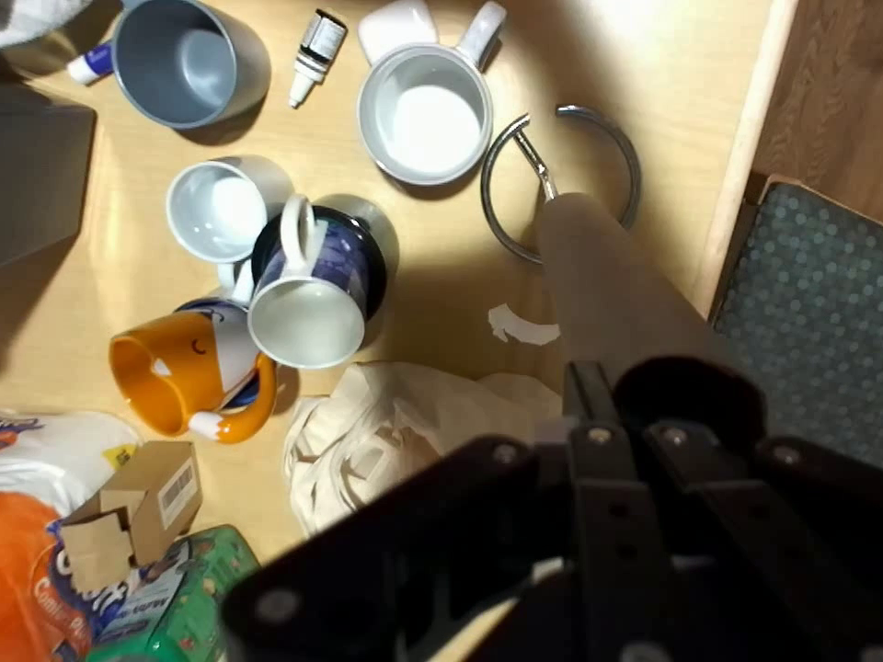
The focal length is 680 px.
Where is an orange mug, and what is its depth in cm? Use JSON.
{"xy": [184, 359], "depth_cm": 47.7}
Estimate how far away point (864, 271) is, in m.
0.89
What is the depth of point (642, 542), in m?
0.09
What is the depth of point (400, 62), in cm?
44.4
